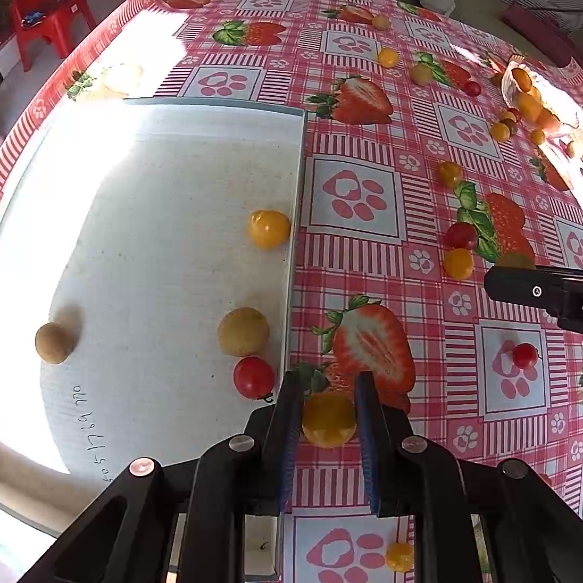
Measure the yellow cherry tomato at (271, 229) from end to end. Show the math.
True size ~ 2.5 cm
Edge pixels: (247, 229), (290, 229)
Apparent size = 290 - 247 = 43 px
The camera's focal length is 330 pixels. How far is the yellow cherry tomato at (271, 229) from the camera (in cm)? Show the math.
Distance from the camera = focal length * true size / apparent size = 330 * 2.5 / 43 = 19.2 cm
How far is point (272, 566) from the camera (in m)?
0.125
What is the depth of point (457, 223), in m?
0.225
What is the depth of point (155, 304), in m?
0.174
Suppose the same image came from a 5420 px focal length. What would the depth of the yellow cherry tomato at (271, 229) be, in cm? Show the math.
Distance from the camera = focal length * true size / apparent size = 5420 * 2.5 / 43 = 315.1 cm
